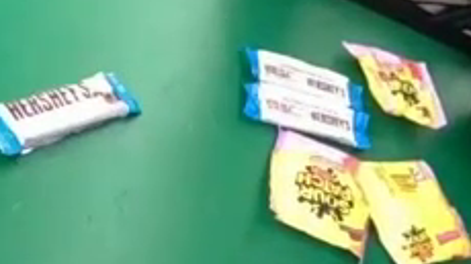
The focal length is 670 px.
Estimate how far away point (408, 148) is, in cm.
47.7
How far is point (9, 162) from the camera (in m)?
0.35
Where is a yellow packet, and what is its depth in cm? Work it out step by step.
Location: (316, 199)
Edges: (271, 168), (367, 213)
Size in the image = sqrt((367 - 271)^2 + (213 - 168)^2) = 106 px
Real size: about 6.7 cm
Depth = focal length * real size / size in the image = 670 * 6.7 / 106 = 42.3 cm
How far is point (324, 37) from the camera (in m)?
0.51
